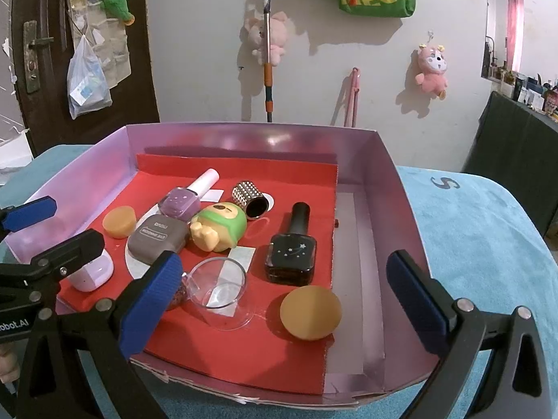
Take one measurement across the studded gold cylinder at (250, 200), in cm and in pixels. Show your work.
Actual size ~ 3.7 cm
Edge pixels: (236, 184), (262, 214)
Size in the image = sqrt((262 - 236)**2 + (214 - 184)**2) = 40 px
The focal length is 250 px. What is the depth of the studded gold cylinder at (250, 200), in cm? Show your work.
Distance from the camera = focal length * actual size / size in the image = 250 * 3.7 / 40 = 23.1 cm
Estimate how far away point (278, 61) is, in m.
0.958
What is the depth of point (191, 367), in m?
0.113
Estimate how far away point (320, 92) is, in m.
1.107
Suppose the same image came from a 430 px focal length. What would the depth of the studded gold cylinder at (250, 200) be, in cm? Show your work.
Distance from the camera = focal length * actual size / size in the image = 430 * 3.7 / 40 = 39.8 cm
